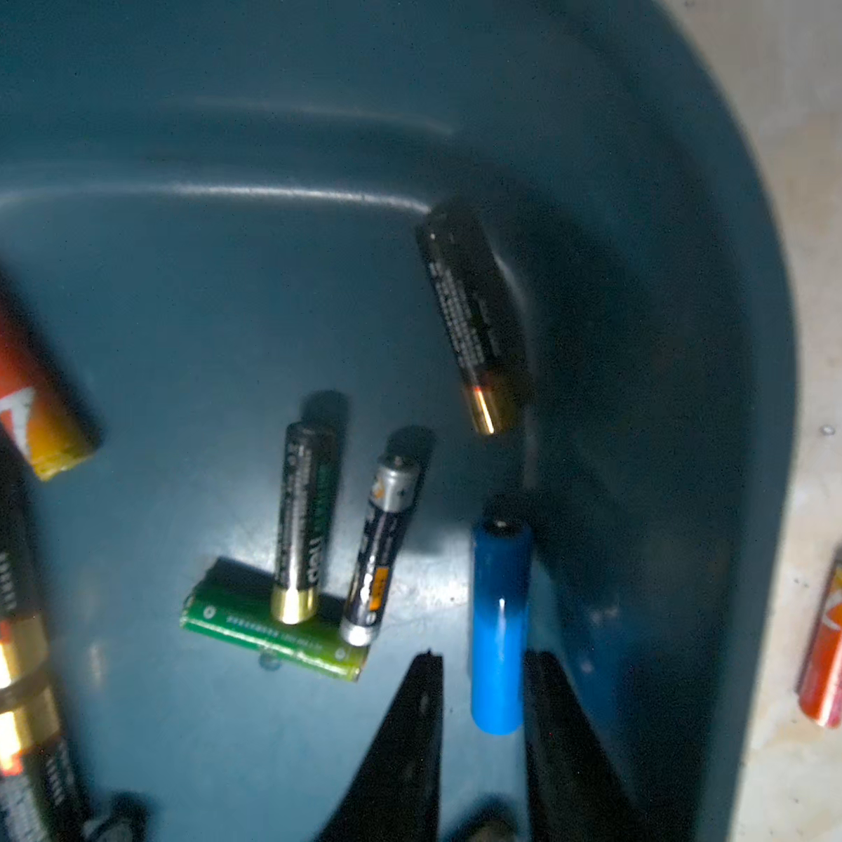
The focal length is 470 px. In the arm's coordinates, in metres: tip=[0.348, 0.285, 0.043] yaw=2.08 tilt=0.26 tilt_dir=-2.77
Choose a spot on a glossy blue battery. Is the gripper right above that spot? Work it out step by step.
Glossy blue battery: at (497, 619)
Going straight down, the gripper lands at: (459, 602)
Offset right in the picture ≈ 0.009 m
Offset up in the picture ≈ 0.003 m
Picture right, in the arm's axes = (cos(yaw), sin(yaw)) = (cos(2.08), sin(2.08)) = (-0.487, 0.873)
Picture up, in the arm's axes = (-sin(yaw), cos(yaw)) = (-0.873, -0.487)
Move = offset right × picture right + offset up × picture up = 0.009 × (-0.487, 0.873) + 0.003 × (-0.873, -0.487) = (-0.007, 0.006) m
New position = tip + move = (0.348, 0.285) + (-0.007, 0.006) = (0.341, 0.291) m
Distance to move = √((-0.007)² + 0.006²) = 0.009 m
Lined up (within 0.02 m)? 0.009 < 0.02, so yes
